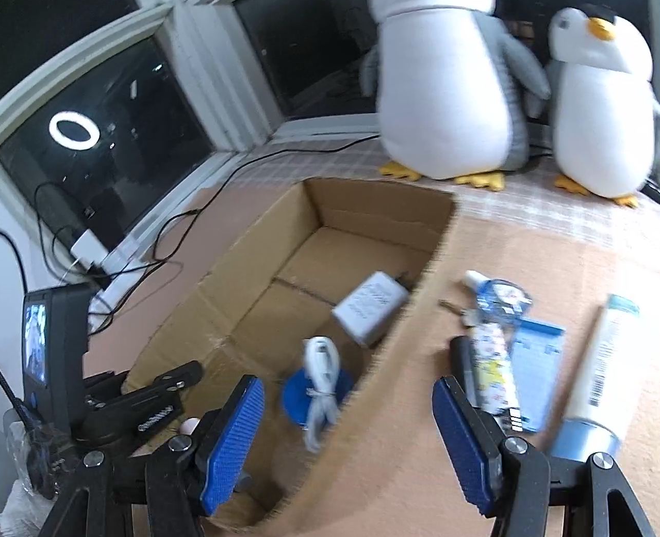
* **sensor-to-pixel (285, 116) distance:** 60.4 centimetres.
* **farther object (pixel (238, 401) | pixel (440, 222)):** Pixel (440, 222).
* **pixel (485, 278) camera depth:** 22.4 centimetres.
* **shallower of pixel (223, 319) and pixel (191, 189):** Pixel (223, 319).
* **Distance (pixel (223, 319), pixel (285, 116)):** 48.6 centimetres.
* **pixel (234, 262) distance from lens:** 27.6 centimetres.
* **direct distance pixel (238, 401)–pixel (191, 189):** 56.3 centimetres.
